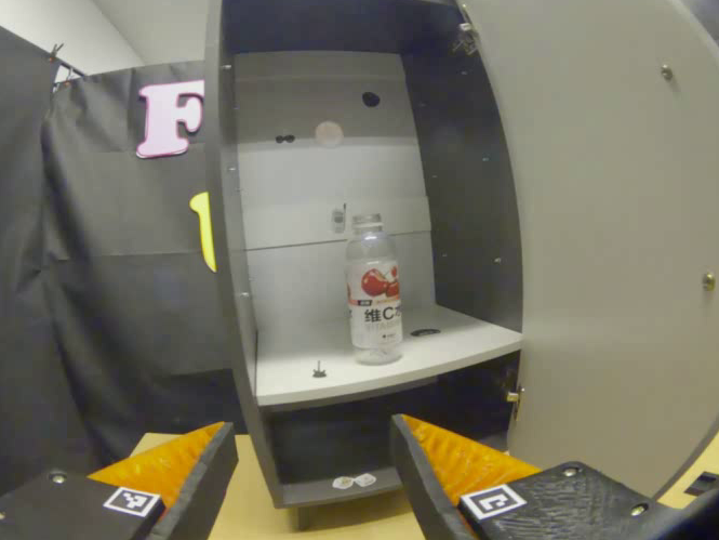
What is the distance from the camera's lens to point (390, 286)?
42.5 centimetres

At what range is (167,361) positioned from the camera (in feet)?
2.983

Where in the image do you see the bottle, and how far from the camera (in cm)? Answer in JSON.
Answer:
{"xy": [373, 288], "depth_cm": 41.8}

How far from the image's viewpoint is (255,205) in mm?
605

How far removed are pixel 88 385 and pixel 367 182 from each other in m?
1.079

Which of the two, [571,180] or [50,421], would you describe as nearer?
[571,180]

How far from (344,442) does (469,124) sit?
0.657 metres

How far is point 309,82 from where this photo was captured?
593mm

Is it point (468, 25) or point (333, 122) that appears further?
point (333, 122)

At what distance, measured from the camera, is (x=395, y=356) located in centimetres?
45.0

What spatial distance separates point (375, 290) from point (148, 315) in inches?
31.92

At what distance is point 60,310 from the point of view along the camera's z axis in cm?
75.3

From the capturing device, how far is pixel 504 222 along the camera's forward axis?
47.9 centimetres

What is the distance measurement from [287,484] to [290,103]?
767 millimetres

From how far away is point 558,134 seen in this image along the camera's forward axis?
13.24 inches

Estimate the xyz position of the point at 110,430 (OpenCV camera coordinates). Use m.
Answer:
(-0.795, 0.644, 0.820)

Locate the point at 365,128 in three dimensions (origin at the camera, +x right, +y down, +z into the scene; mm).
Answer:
(20, -320, 641)

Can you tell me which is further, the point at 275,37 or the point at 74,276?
the point at 74,276

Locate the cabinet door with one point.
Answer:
(623, 207)
